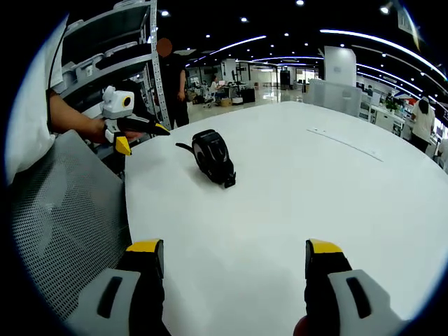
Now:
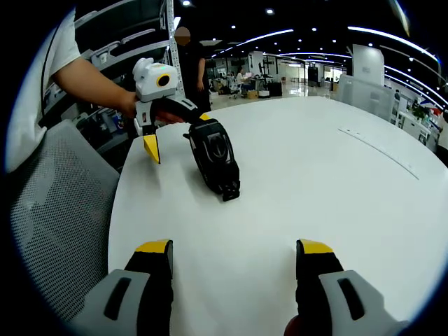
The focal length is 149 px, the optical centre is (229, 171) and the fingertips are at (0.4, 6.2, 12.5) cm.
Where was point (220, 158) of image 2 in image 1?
[221, 157]
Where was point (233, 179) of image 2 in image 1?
[229, 172]
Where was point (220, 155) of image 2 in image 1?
[222, 155]
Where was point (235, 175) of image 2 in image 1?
[231, 169]
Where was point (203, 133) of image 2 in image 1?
[206, 140]
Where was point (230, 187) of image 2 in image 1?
[229, 177]
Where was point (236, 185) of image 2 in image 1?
[232, 175]
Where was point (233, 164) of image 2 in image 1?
[228, 162]
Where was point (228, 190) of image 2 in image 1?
[227, 179]
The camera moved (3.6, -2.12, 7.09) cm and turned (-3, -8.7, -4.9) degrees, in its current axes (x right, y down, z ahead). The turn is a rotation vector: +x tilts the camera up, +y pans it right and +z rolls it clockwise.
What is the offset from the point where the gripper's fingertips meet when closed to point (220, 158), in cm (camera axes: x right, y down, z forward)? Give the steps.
In image 1: (221, 157)
Lens distortion: small
With the camera's turn undone = (221, 157) rotated by (3, 8.7, 4.9) degrees = (245, 149)
Disparity in x = 245 - 220 = 25 px
Pixels from centre = 245 - 229 = 16 px
Depth = (focal length · move right - pixels from centre · move ahead) / disparity = (149 · 3.6 - 16 · 7.09) / 25 = (536.4 - 113.44) / 25 = 422.96 / 25 = 16.9 cm
Right of the camera = (x - centre x) · depth / focal length = (220 - 229) · 16.9 / 149 = -1.0 cm
Down from the camera = (y - centre y) · depth / focal length = (158 - 171) · 16.9 / 149 = -1.5 cm
Offset = (right, down, depth) - fingertips = (-1.0, -1.5, 16.9) - (0.4, 6.2, 12.5) = (-1.4, -7.7, 4.4) cm
Would the fingertips close on that exact spot? no
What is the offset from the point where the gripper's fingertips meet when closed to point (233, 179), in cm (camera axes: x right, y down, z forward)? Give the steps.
In image 1: (229, 172)
Lens distortion: small
With the camera's turn undone = (229, 172) rotated by (3, 8.7, 4.9) degrees = (252, 165)
Disparity in x = 252 - 233 = 19 px
Pixels from centre = 252 - 229 = 23 px
Depth = (focal length · move right - pixels from centre · move ahead) / disparity = (149 · 3.6 - 23 · 7.09) / 19 = (536.4 - 163.07) / 19 = 373.33 / 19 = 19.6 cm
Right of the camera = (x - centre x) · depth / focal length = (233 - 229) · 19.6 / 149 = 0.5 cm
Down from the camera = (y - centre y) · depth / focal length = (179 - 171) · 19.6 / 149 = 1.1 cm
Offset = (right, down, depth) - fingertips = (0.5, 1.1, 19.6) - (0.4, 6.2, 12.5) = (0.1, -5.1, 7.1) cm
Would the fingertips close on that exact spot? no
